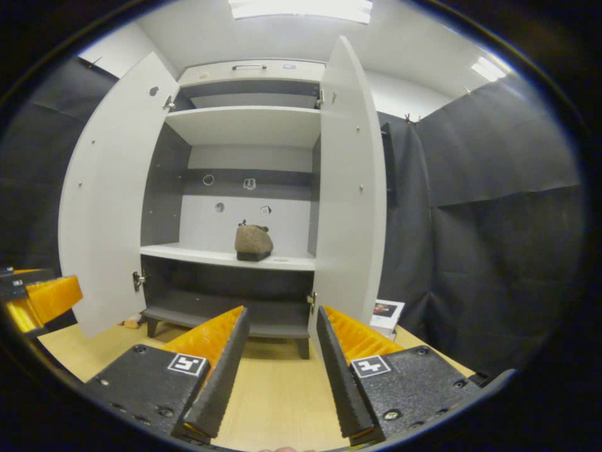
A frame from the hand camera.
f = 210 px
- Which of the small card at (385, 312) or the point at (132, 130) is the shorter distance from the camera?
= point at (132, 130)
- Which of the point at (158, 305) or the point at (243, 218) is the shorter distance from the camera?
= point at (158, 305)
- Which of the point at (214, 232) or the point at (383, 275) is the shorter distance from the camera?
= point at (214, 232)
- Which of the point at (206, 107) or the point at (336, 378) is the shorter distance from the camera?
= point at (336, 378)
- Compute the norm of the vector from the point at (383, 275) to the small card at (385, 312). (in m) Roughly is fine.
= 0.43
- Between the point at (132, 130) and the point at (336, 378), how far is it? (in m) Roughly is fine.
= 0.57
